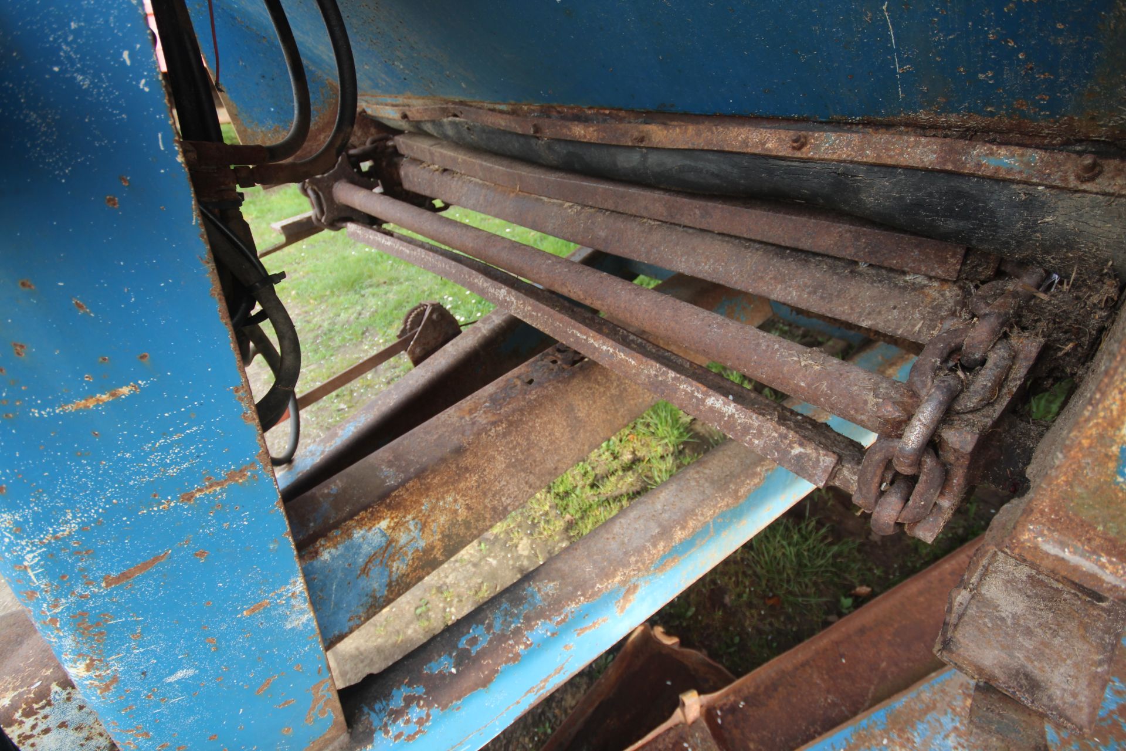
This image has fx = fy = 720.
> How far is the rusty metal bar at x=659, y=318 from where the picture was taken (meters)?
1.044m
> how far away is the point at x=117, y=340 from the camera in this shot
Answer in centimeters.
75.1cm
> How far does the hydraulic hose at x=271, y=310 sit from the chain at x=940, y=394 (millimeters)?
788mm
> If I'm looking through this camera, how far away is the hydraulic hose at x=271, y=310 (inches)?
36.9in
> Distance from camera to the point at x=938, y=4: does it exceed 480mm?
yep
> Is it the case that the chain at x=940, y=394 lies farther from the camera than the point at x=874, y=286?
nope
